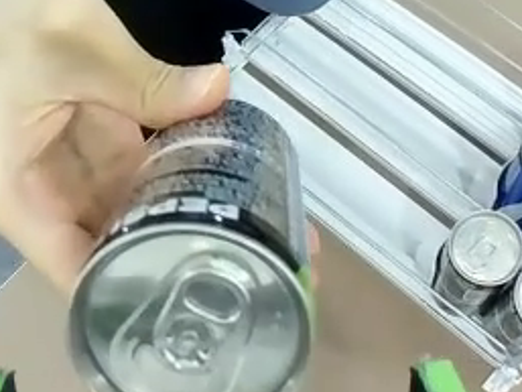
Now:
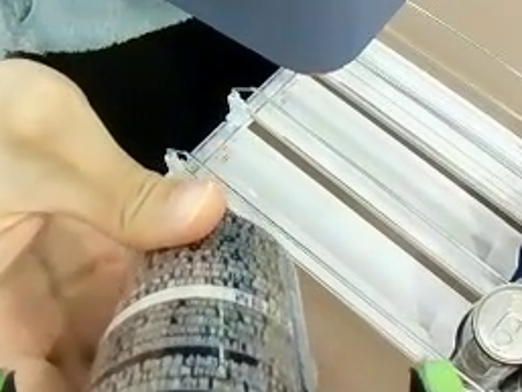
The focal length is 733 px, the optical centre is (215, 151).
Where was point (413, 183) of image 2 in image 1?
[399, 119]
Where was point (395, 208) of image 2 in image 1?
[381, 143]
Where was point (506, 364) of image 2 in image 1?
[481, 287]
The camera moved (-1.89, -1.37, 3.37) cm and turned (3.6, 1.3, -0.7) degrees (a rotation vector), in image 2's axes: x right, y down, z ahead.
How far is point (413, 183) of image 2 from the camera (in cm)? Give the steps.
Match in image 1: (399, 119)
Lens distortion: small
With the camera's turn undone = (399, 119) rotated by (-3.6, -1.3, 0.7) degrees = (381, 167)
Parallax in x = 381 - 413 = -32 px
Pixels from centre = 381 - 215 = 166 px
Depth = (focal length × move right - pixels from centre × move ahead) / parallax = (733 × (-1.89) - 166 × 3.37) / (-32) = (-1385.37 - 559.42) / (-32) = -1944.79 / (-32) = 60.8 cm
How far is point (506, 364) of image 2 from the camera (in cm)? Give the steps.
Match in image 1: (481, 287)
Lens distortion: too large to triangulate
Depth ≈ 41.7 cm
